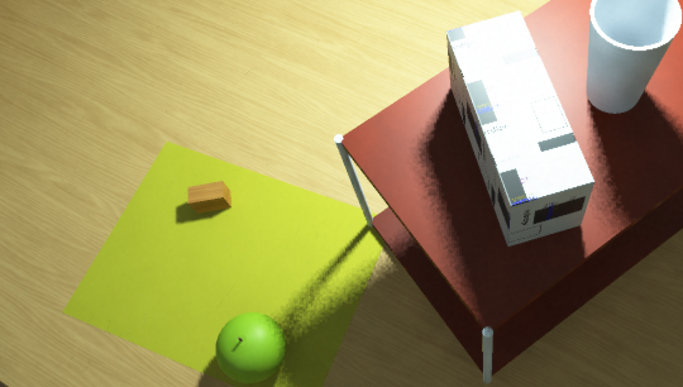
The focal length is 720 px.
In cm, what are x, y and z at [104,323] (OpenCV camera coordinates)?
(-26.9, 14.7, 87.3)

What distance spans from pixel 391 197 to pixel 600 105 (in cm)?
20.5

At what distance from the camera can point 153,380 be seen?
0.834m

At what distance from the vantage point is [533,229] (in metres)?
0.576

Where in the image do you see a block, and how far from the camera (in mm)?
(209, 196), 880 mm

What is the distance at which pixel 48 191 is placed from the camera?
960 millimetres

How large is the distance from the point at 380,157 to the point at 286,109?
0.322 m

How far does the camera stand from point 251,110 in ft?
3.143

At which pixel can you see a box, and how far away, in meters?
[517,129], 0.545 meters

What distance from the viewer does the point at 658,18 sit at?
0.565m

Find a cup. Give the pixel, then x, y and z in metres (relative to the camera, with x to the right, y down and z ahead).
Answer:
(633, 25), at (0.249, -0.143, 0.592)

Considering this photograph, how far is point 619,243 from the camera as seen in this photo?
785mm

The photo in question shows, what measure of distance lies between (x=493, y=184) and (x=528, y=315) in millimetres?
254

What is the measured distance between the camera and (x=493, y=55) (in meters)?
0.576

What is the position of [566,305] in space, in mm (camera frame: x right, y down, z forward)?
(242, 121, 769)

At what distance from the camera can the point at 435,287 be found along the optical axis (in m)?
0.804
